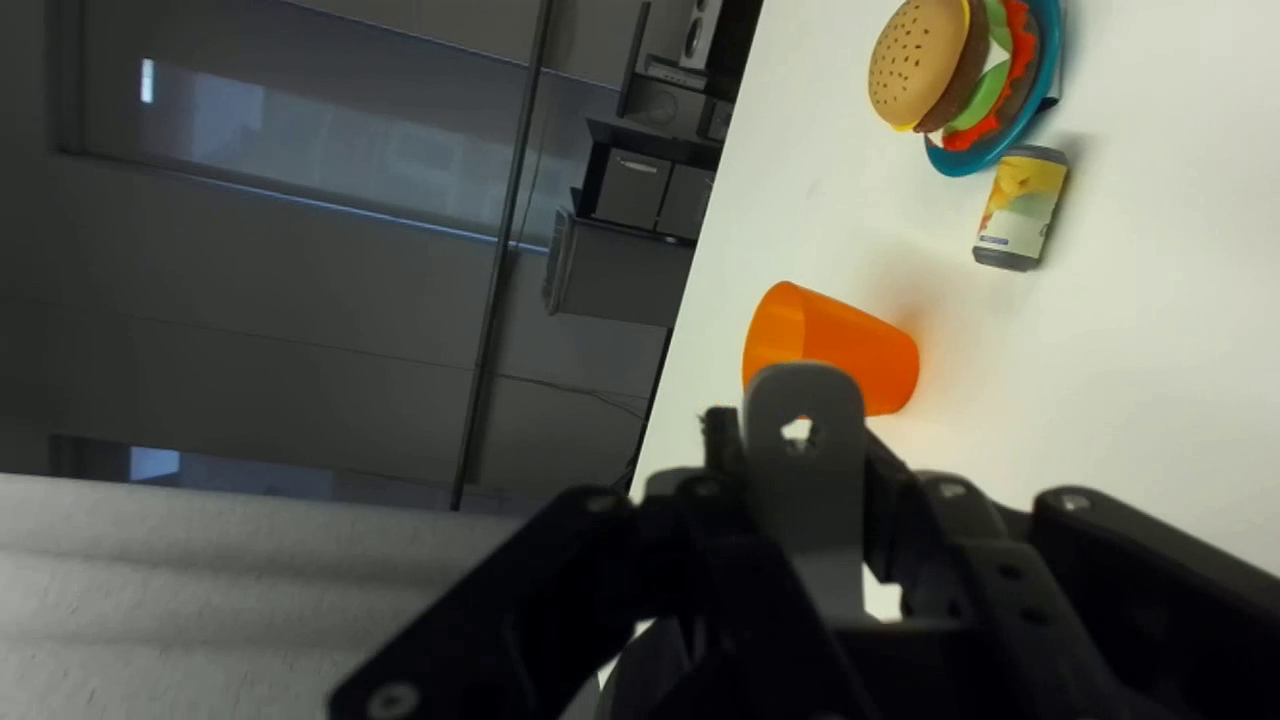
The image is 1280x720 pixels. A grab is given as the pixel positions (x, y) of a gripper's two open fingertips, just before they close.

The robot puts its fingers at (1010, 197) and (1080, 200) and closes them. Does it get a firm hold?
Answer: Yes

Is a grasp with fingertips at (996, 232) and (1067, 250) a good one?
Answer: Yes

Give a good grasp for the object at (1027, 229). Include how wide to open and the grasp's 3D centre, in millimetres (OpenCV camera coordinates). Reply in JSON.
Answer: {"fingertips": [[1012, 289], [1063, 133]], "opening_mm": 74, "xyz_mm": [187, -70, 348]}

